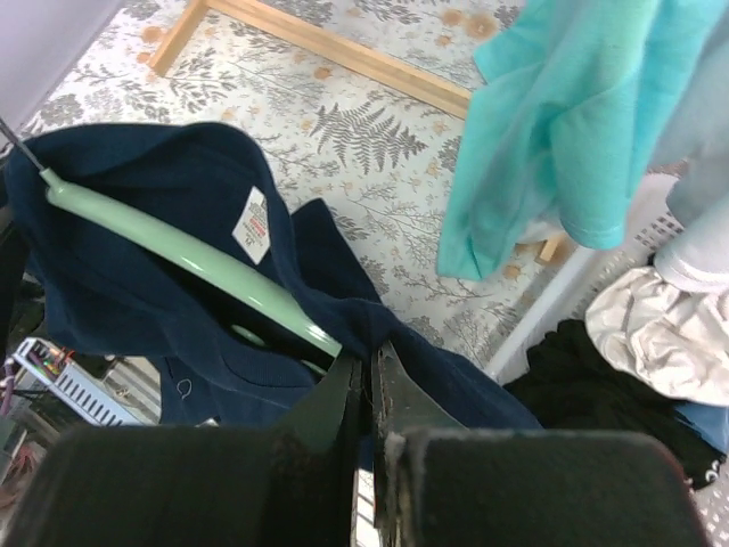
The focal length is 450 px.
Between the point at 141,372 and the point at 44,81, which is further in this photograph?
the point at 44,81

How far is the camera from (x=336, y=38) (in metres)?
0.591

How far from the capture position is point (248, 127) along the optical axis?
0.618m

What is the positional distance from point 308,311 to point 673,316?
0.442 m

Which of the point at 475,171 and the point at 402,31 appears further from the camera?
the point at 402,31

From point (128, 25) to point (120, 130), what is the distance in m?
0.643

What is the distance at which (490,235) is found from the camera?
1.407 ft

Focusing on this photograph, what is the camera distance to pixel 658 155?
0.841 ft

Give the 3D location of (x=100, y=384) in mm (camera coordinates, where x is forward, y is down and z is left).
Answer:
(569, 136, 345)

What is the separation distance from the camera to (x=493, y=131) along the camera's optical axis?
54.1 cm

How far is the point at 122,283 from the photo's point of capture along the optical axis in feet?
0.712

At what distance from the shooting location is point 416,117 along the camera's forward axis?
597 millimetres

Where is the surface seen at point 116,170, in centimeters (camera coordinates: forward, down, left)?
(19.0, -4.7, 10.8)

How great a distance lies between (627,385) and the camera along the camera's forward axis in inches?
17.33

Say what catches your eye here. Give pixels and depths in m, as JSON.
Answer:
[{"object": "white label", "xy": [251, 225], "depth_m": 0.214}]

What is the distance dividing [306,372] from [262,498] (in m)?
0.145

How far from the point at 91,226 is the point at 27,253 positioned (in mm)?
29

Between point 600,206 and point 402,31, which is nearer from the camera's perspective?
point 600,206
